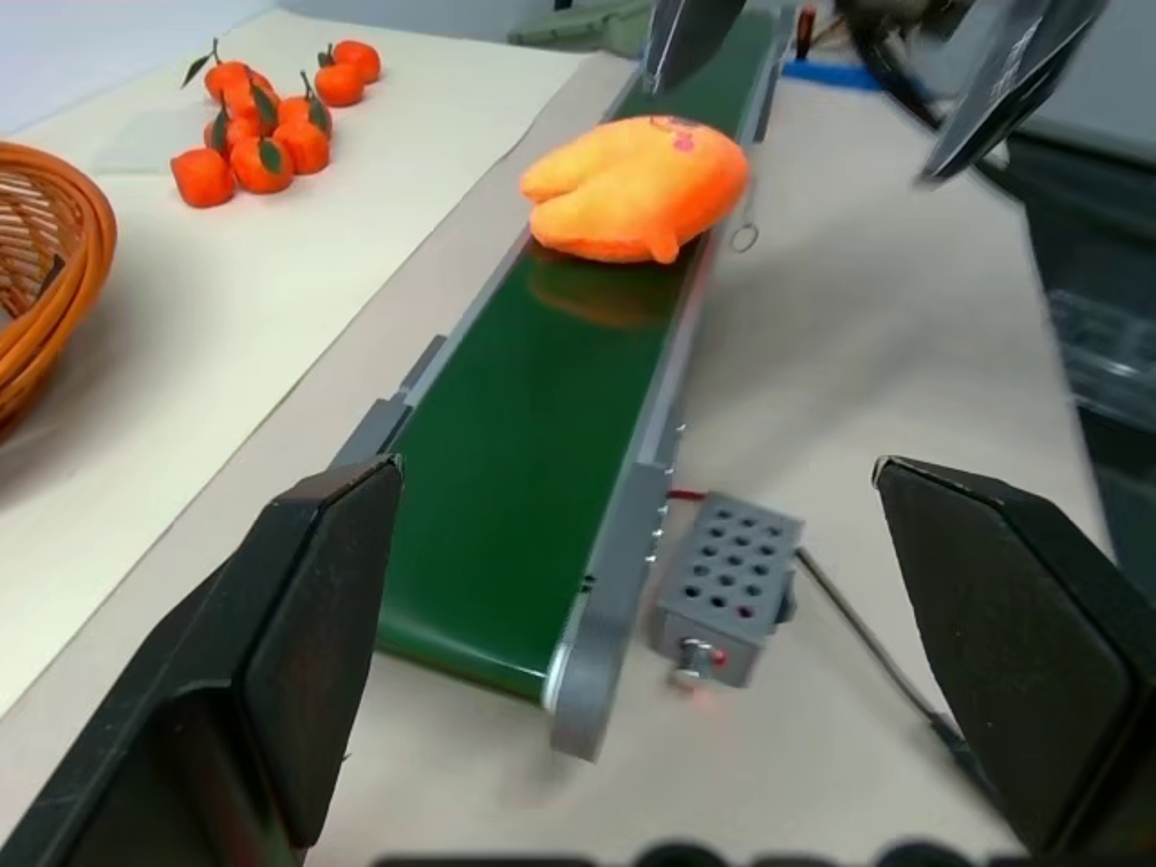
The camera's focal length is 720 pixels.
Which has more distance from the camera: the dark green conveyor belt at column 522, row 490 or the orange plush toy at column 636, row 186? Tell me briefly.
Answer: The orange plush toy lies farther out.
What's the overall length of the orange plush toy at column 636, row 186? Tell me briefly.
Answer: Looks like 9.7 centimetres.
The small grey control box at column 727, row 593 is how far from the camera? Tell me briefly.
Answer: Maybe 23.7 centimetres.
